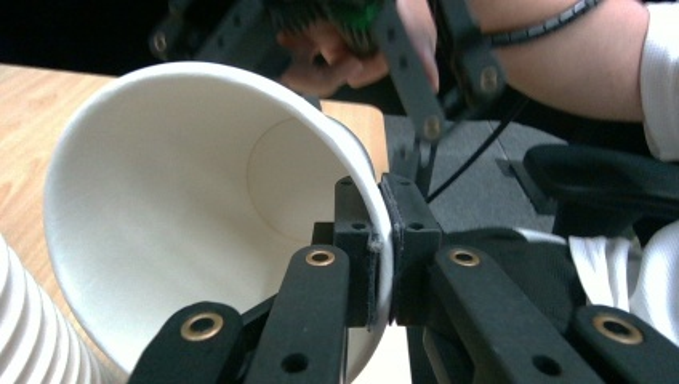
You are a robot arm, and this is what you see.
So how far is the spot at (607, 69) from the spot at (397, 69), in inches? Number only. 9.7
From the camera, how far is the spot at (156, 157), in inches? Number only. 4.6
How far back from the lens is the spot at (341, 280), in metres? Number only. 0.065
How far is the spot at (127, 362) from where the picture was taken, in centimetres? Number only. 10.8
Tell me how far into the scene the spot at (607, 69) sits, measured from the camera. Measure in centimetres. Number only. 26.8
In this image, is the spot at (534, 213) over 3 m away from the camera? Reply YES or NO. NO.
